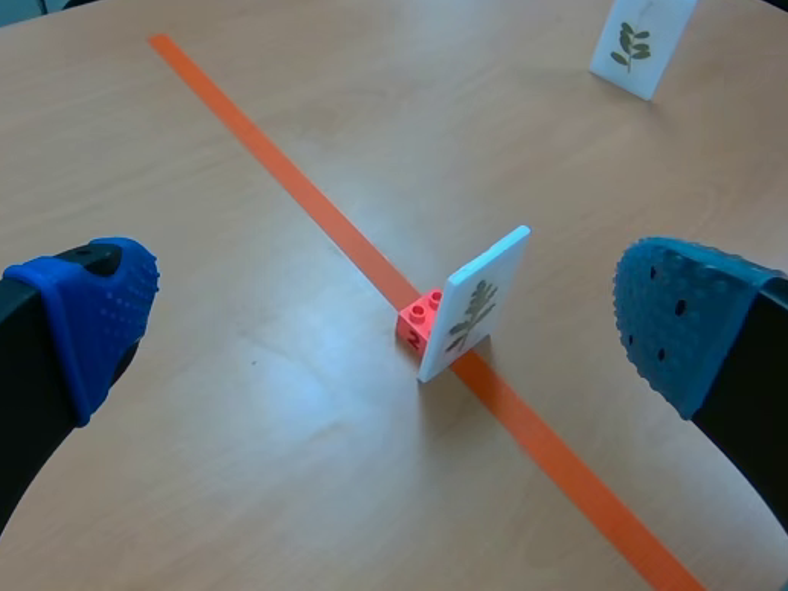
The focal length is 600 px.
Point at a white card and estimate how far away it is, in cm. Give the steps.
Position in the image: (650, 12)
Opposite edges: (609, 18), (676, 48)
Size in the image = sqrt((676 - 609)^2 + (48 - 18)^2) = 73 px
Physical size: about 5.9 cm
Distance = focal length * physical size / size in the image = 600 * 5.9 / 73 = 48.5 cm
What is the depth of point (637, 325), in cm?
10.5
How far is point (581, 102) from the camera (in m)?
0.501
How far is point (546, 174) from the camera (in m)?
0.442
